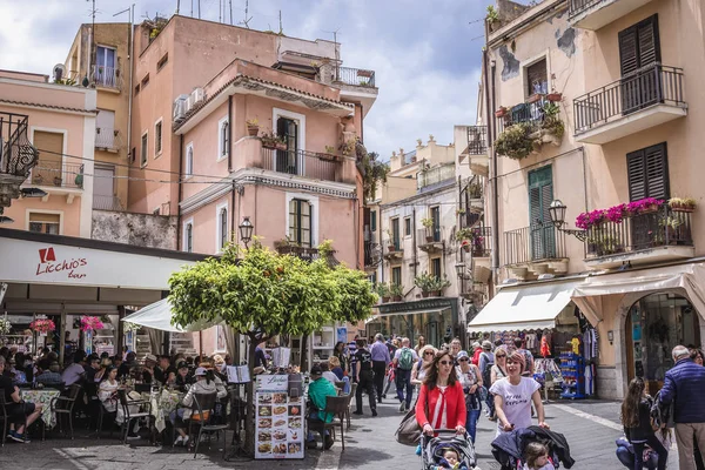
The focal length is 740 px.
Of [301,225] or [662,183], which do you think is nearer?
[662,183]

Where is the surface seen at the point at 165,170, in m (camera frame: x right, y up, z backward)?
(-7.36, 2.51, -29.02)

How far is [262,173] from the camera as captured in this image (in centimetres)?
2447

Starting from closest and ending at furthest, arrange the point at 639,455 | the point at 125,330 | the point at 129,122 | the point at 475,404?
the point at 639,455, the point at 475,404, the point at 125,330, the point at 129,122

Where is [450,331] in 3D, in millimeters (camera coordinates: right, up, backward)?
(5058, -4997, -38094)

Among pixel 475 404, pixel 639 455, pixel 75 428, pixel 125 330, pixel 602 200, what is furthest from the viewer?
pixel 125 330

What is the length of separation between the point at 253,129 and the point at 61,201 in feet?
22.7

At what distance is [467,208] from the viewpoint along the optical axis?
3284 cm

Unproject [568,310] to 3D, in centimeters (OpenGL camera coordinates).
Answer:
(576, -202, -1973)

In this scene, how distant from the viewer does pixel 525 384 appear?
7242mm

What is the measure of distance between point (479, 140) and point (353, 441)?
45.8 ft

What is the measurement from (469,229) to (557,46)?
29.1 feet

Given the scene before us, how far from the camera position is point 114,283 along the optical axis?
1499 centimetres

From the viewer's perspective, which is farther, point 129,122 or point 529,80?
point 129,122

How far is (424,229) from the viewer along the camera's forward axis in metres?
41.0

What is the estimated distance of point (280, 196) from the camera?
25094mm

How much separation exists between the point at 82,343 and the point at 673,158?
67.2 feet

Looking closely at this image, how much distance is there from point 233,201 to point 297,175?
8.16 ft

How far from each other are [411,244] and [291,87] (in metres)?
18.1

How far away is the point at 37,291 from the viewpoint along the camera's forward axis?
18719 millimetres

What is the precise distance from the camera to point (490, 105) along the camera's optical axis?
22.8m

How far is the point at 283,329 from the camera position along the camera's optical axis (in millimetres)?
11141
